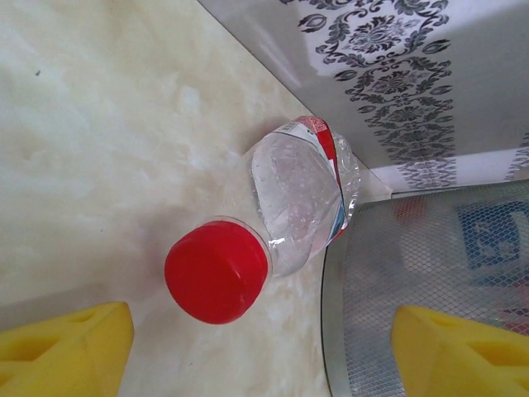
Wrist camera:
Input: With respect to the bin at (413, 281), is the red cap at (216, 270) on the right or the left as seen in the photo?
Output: left
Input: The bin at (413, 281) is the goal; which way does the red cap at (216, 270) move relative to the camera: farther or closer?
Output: farther
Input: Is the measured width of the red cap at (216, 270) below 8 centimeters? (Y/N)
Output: Y
